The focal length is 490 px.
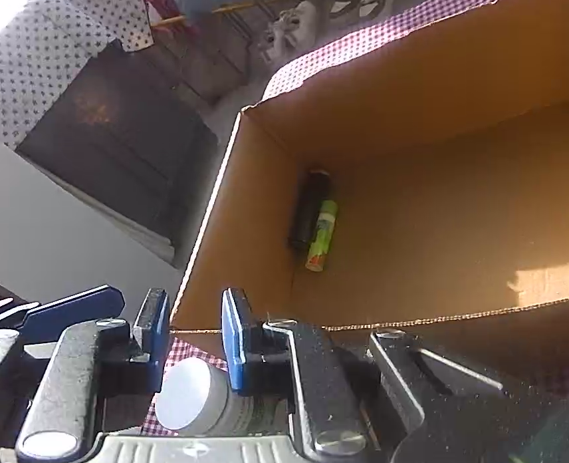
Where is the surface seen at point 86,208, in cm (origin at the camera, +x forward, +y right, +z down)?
(108.9, -45.6, -4.9)

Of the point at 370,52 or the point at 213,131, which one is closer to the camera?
the point at 370,52

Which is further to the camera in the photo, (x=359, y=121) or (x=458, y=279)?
(x=359, y=121)

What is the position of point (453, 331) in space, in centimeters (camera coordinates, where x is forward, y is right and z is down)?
(20.7, 7.5, 4.4)

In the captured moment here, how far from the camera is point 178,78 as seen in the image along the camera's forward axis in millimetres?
1809

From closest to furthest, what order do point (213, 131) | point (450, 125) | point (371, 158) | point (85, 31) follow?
point (450, 125) < point (371, 158) < point (85, 31) < point (213, 131)

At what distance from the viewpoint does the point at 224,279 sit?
0.38 meters

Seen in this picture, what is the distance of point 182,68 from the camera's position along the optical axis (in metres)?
1.83

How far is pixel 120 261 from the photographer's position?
114.5 centimetres

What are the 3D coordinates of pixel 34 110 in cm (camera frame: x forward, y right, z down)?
(104.1, -58.5, -28.1)

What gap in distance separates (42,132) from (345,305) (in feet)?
3.19

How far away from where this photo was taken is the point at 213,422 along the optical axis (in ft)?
0.94

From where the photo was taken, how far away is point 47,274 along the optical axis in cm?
99.4

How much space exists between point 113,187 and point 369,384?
1248 millimetres

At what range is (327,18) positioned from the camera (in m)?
1.54

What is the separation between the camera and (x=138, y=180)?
129.3 cm

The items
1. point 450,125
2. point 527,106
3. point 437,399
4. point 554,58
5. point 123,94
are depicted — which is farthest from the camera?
point 123,94

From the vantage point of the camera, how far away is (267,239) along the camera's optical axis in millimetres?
420

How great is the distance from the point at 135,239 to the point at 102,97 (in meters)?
0.39

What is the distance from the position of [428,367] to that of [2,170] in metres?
1.06

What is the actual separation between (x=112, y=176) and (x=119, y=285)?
296 millimetres

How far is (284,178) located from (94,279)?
30.96 inches
